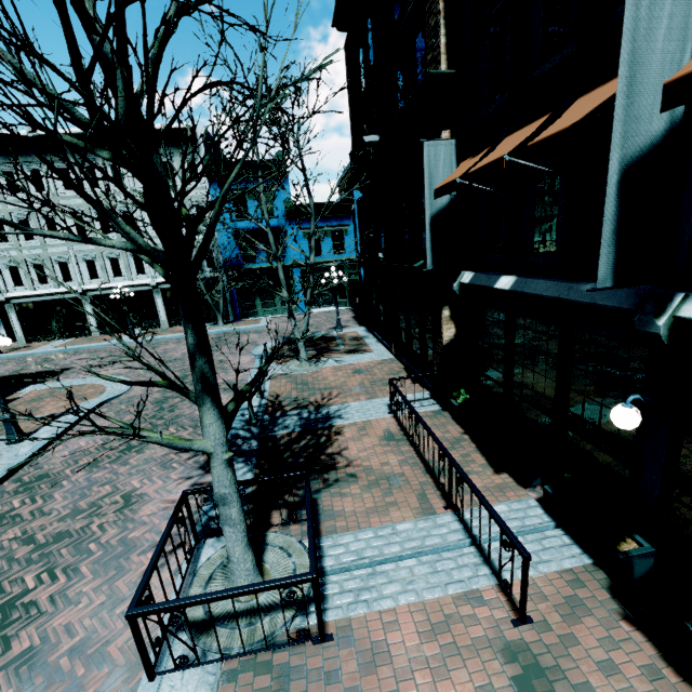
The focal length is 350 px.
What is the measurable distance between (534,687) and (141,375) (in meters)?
16.8

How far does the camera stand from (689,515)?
425cm

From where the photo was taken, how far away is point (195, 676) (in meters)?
3.97

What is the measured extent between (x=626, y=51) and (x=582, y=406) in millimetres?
4705

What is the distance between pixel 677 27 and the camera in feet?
10.6

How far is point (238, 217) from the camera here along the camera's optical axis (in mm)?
25250

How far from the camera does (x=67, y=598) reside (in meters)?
5.24

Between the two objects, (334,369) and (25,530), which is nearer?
(25,530)

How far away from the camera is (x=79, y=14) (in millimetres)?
2947

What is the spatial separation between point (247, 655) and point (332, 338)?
15119mm

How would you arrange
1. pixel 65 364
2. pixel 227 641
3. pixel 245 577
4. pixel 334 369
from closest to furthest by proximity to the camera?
pixel 227 641, pixel 245 577, pixel 334 369, pixel 65 364

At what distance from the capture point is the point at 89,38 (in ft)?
10.1

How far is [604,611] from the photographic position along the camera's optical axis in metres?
4.27

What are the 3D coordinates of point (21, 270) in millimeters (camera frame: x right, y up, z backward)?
(-22860, 5287, -24344)

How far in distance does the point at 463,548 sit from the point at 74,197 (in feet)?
99.6

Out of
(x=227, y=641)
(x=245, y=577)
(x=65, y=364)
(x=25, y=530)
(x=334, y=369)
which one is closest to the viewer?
(x=227, y=641)

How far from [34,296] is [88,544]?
26370 millimetres

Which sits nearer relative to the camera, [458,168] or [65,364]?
[458,168]

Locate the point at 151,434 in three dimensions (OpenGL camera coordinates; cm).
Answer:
(-219, -99, -390)

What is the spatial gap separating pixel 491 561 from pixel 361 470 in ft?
9.82

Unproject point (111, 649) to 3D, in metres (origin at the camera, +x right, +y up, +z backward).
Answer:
(-3.03, -3.92, -4.47)

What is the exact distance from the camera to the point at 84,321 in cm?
2578

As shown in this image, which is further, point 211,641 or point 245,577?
point 245,577
